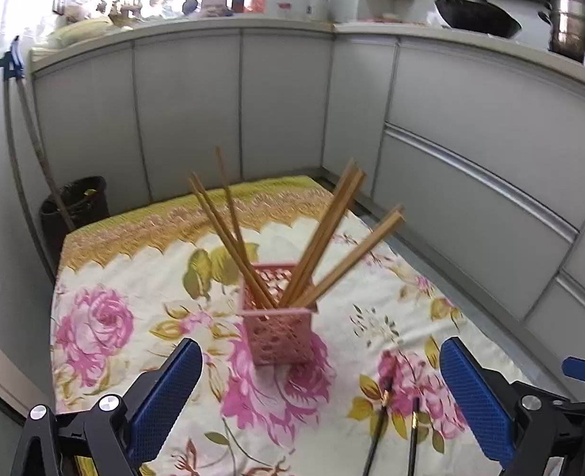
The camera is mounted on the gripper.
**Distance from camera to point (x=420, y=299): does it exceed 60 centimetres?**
no

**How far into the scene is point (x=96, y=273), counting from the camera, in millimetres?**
426 millimetres

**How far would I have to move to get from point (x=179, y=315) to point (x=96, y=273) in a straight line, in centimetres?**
19.7 centimetres

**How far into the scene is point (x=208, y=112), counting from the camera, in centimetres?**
102.3 centimetres

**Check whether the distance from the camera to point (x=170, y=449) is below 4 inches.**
no

